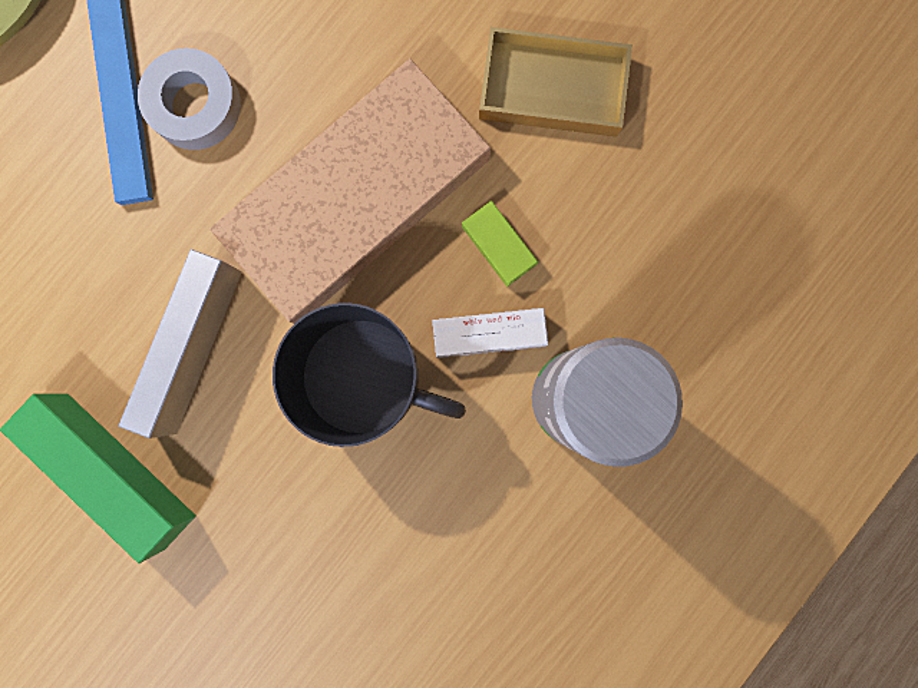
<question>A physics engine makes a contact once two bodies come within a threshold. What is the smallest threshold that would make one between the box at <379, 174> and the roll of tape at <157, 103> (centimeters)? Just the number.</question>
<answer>5.3</answer>
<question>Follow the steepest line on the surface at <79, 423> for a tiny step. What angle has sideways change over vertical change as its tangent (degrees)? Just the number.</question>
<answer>0</answer>
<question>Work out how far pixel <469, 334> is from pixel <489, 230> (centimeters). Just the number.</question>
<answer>7.2</answer>
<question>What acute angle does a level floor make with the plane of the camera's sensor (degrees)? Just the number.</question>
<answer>4</answer>
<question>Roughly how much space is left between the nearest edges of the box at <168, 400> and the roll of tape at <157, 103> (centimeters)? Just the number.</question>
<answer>7.9</answer>
